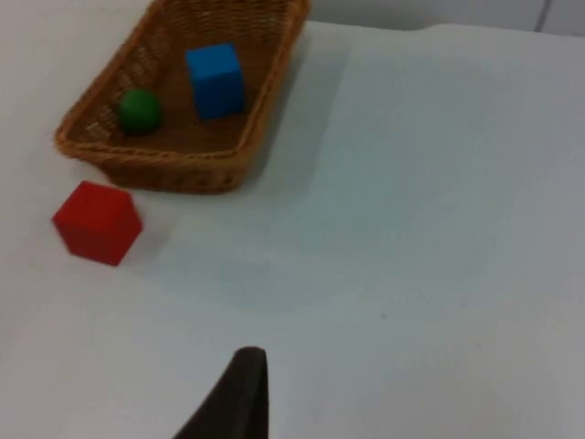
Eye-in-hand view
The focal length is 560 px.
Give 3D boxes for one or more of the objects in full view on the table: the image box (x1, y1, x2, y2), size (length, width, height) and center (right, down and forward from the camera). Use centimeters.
- red cube: [53, 181, 142, 266]; [4.8, 4.8, 5.0]; [-16.6, 0.7, 48.7] cm

